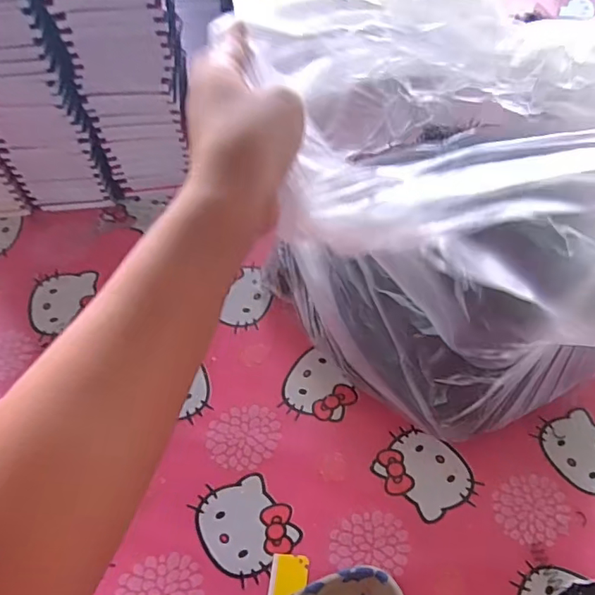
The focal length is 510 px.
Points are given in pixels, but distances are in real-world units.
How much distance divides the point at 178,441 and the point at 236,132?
31.2 centimetres

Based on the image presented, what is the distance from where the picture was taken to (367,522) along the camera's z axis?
417 millimetres

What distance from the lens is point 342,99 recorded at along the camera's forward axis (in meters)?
0.437

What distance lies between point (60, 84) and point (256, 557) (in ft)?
1.561

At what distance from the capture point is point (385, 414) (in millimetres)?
477

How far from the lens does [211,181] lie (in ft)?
0.820

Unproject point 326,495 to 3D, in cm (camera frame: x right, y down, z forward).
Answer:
(2.7, 17.6, 43.5)

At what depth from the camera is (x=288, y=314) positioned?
0.552 metres

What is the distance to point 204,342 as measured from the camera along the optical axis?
0.249 m

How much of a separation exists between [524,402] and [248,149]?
0.958 feet

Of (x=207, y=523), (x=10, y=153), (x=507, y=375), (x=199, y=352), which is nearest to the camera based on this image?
(x=199, y=352)

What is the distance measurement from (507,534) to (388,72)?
403 mm

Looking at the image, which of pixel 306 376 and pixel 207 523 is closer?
pixel 207 523

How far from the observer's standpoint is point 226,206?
24.8 cm

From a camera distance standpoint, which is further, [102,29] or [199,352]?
[102,29]

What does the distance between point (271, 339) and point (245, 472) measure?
14.3cm

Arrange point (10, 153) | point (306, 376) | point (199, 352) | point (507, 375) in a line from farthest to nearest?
1. point (10, 153)
2. point (306, 376)
3. point (507, 375)
4. point (199, 352)

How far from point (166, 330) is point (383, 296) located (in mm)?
201

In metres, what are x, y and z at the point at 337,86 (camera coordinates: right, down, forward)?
(0.036, -0.164, 0.427)

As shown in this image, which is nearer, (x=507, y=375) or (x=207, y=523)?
(x=507, y=375)

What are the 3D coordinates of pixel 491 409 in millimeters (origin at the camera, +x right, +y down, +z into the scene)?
(155, 89, 379)

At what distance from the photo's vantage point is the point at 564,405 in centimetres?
46.8

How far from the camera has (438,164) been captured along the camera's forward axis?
26.4 centimetres
